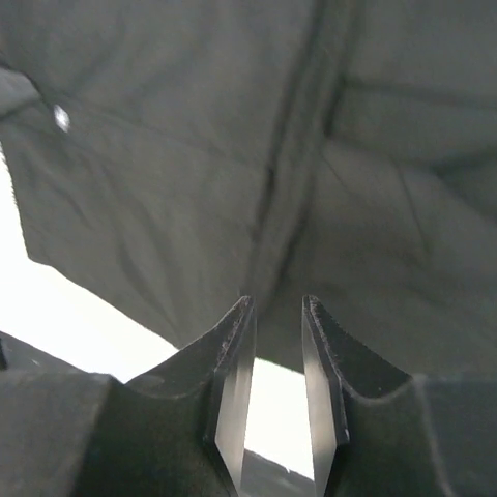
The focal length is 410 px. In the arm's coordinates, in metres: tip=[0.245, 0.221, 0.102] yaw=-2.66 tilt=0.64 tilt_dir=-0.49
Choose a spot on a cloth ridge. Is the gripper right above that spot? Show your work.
Cloth ridge: pixel (292, 176)
Where the gripper would land: (338, 240)
Offset right in the picture ≈ -0.024 m
Offset up in the picture ≈ 0.033 m
Picture right, in the arm's axes = (cos(yaw), sin(yaw)) = (cos(-2.66), sin(-2.66)) = (-0.886, -0.463)
Picture up, in the arm's axes = (-sin(yaw), cos(yaw)) = (0.463, -0.886)
Move = offset right × picture right + offset up × picture up = -0.024 × (-0.886, -0.463) + 0.033 × (0.463, -0.886) = (0.037, -0.018) m
Target = tip + move = (0.245, 0.221) + (0.037, -0.018) = (0.282, 0.203) m
Distance to move = √(0.037² + (-0.018)²) = 0.041 m
Lined up (within 0.02 m)? 0.041 ≥ 0.02, so no
